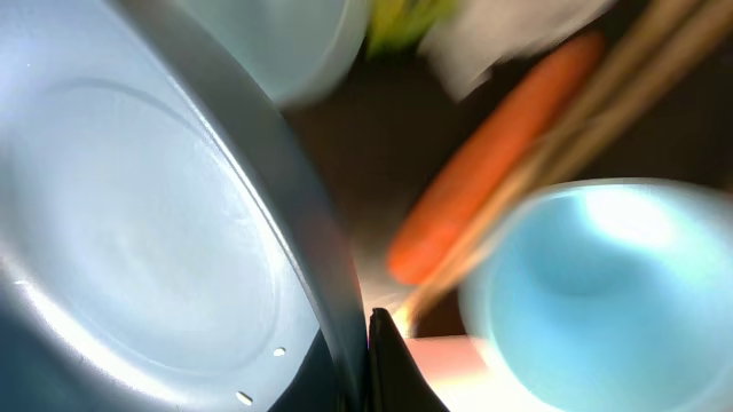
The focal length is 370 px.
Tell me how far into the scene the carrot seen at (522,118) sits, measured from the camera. Roughly 168 millimetres.
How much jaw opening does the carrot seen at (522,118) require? Roughly 24 millimetres.
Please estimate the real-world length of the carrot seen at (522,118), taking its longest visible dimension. Roughly 147 millimetres.
